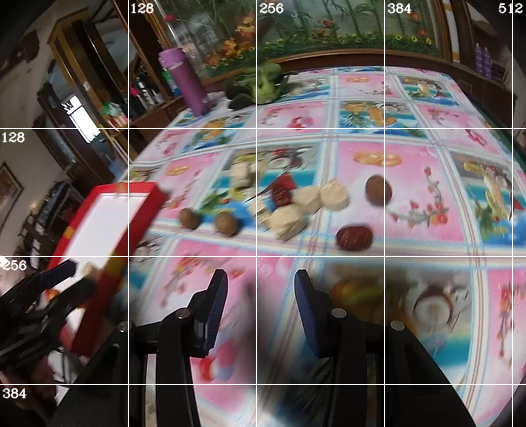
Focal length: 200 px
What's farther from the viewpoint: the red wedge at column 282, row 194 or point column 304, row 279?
red wedge at column 282, row 194
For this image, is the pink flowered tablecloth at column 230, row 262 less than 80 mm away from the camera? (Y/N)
N
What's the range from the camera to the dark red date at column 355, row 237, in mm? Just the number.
127
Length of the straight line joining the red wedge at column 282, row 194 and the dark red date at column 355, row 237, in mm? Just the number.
74
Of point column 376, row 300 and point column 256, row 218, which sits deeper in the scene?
point column 256, row 218
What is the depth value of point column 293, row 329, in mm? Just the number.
115
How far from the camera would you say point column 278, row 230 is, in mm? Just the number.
142
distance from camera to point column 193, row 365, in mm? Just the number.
115
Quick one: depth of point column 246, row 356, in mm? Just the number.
112
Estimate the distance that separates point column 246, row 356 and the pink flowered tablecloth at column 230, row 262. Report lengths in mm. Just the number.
76
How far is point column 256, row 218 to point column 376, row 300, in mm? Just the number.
106
